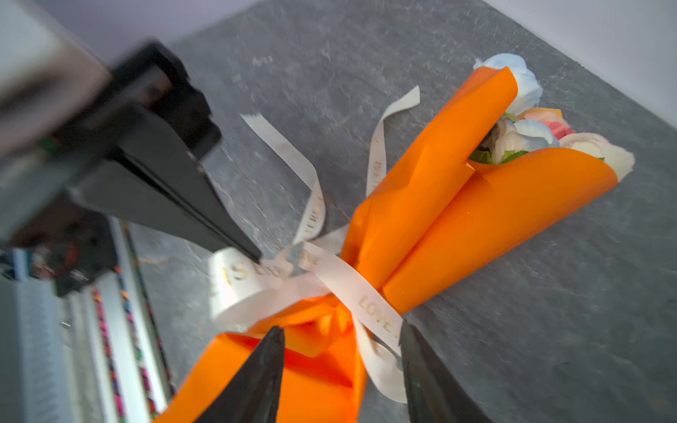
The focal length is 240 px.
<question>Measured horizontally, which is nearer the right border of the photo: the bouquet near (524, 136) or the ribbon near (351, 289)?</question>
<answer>the bouquet</answer>
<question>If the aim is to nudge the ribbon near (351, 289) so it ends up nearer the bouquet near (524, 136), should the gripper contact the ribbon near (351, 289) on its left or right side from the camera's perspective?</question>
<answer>left</answer>
